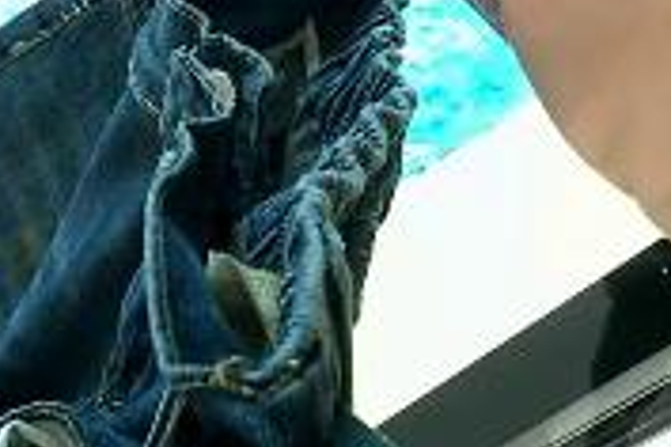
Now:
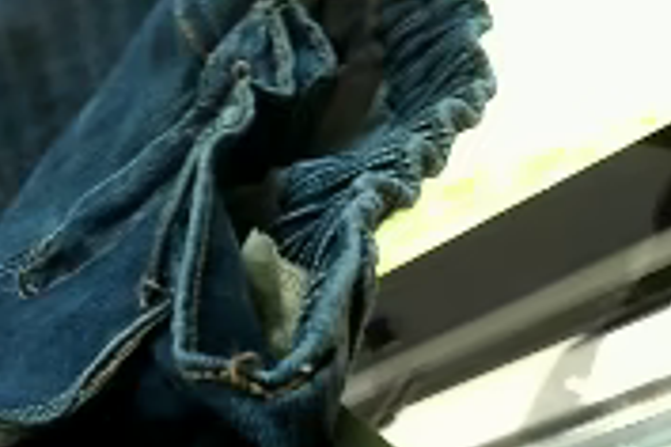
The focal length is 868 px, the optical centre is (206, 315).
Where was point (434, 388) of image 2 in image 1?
out of view
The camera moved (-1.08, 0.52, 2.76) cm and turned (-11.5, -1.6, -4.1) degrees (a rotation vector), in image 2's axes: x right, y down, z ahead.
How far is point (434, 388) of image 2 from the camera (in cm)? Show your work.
Match in image 1: out of view, so can't triangulate
Estimated depth ~ 42.5 cm
